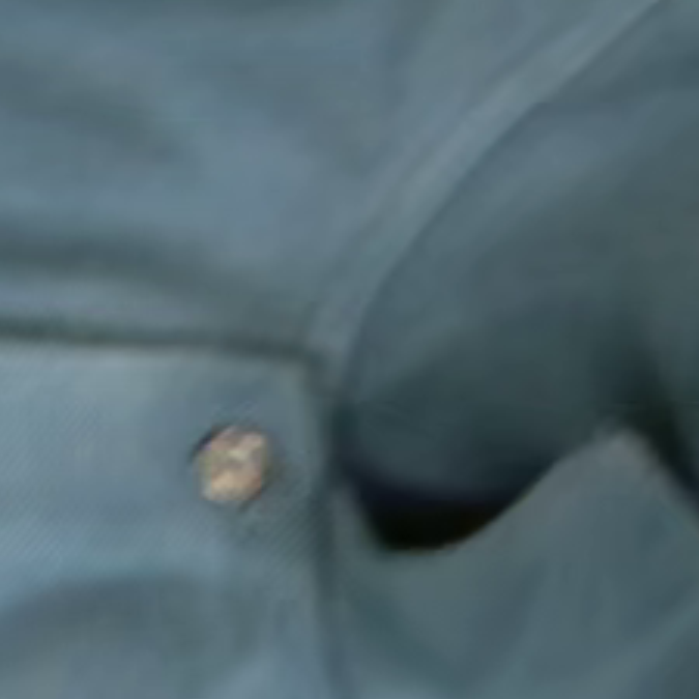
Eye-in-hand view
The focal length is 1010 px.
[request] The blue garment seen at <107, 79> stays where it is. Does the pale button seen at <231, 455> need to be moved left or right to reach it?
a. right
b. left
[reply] b.
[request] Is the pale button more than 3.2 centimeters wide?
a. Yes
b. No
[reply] b.
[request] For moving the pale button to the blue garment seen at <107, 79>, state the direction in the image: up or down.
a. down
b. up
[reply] b.
